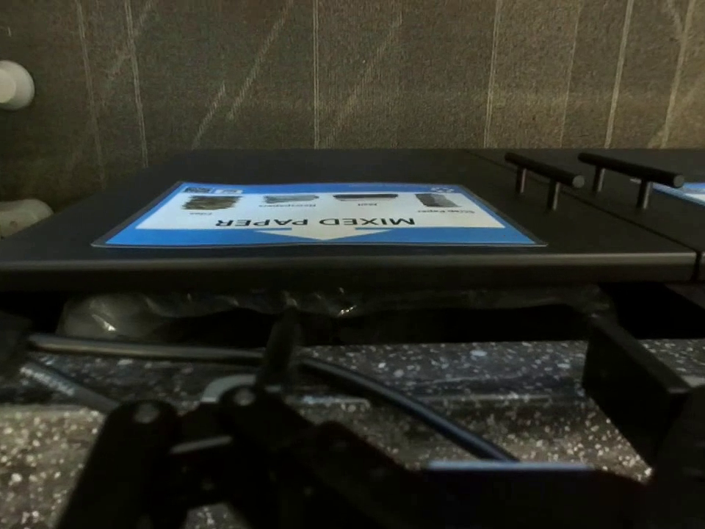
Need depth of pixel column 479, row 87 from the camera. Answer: About 96 centimetres.
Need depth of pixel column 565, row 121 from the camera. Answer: About 99 centimetres.
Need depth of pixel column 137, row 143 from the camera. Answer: About 94 centimetres.
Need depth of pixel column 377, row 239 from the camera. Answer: About 36 centimetres.
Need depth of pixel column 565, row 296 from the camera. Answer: About 36 centimetres.
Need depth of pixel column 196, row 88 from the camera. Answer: About 92 centimetres.
